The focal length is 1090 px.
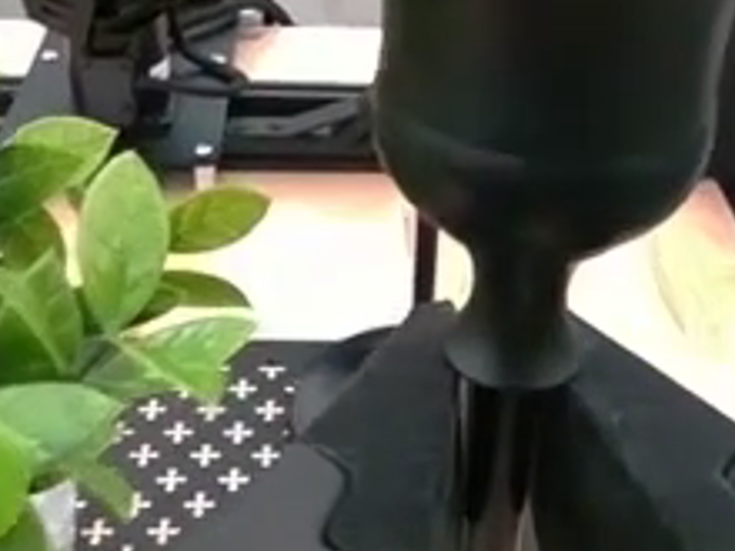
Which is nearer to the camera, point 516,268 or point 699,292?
point 516,268

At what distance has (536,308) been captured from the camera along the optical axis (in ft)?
0.29

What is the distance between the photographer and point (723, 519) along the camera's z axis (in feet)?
0.21

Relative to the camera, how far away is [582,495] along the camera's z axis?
3.27 inches

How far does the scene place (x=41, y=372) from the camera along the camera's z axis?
6.44 inches

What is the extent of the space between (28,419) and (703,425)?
89 mm

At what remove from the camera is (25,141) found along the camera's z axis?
8.05 inches

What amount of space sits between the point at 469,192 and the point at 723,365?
480mm

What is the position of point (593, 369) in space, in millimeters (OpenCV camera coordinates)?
(18, 7, 88)

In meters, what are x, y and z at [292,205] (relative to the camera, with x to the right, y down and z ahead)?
(-0.042, -0.041, 0.615)

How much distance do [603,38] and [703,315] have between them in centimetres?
51.1

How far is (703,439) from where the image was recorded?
7.5 centimetres

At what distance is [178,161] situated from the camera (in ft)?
1.99

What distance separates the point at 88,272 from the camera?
166 millimetres

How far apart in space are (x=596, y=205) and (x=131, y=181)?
0.10 meters

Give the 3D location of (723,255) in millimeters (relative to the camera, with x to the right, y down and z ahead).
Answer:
(199, -12, 600)

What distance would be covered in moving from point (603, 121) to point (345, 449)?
30 mm

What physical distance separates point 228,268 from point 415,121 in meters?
0.49

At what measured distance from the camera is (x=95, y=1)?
57.9 centimetres
